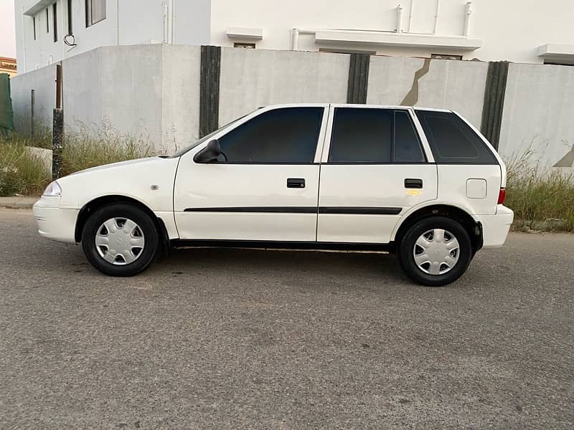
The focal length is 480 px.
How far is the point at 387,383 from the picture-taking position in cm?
290

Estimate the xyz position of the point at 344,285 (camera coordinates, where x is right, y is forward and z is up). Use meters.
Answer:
(0.57, 4.71, -0.70)

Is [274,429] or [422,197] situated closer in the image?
[274,429]

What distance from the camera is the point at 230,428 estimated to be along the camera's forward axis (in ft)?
7.92

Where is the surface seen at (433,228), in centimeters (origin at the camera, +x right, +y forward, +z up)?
(143, 464, -14)

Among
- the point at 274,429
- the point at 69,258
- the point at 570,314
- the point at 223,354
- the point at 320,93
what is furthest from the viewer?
the point at 320,93

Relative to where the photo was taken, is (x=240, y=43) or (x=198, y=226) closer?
(x=198, y=226)

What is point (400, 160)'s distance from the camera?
4.64m

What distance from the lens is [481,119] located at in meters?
9.91

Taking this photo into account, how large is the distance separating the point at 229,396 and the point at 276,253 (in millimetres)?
3257

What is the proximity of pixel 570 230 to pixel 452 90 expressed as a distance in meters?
3.64

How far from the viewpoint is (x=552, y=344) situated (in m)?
3.56

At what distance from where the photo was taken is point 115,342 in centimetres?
327

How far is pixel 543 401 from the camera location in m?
2.77

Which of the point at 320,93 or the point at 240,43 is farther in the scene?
the point at 240,43

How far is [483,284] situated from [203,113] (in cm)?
701

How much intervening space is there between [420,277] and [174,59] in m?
7.49

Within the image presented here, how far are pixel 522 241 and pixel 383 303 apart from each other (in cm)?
406

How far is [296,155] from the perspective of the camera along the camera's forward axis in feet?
15.2

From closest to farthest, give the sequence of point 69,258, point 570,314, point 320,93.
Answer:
1. point 570,314
2. point 69,258
3. point 320,93

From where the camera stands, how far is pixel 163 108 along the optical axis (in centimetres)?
1011

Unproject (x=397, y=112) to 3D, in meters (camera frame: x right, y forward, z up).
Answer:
(1.11, 4.80, 1.03)

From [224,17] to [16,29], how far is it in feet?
75.3
